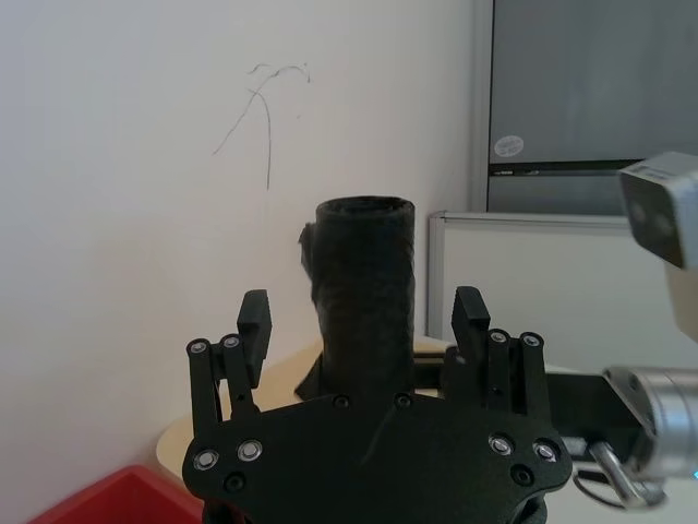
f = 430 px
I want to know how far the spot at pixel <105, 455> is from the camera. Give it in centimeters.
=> 38.1 cm
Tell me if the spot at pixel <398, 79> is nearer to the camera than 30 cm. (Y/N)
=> N
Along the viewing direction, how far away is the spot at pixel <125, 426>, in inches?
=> 15.7 in
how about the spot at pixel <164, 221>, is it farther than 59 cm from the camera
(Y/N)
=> N
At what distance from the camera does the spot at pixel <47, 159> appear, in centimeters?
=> 30.4 cm
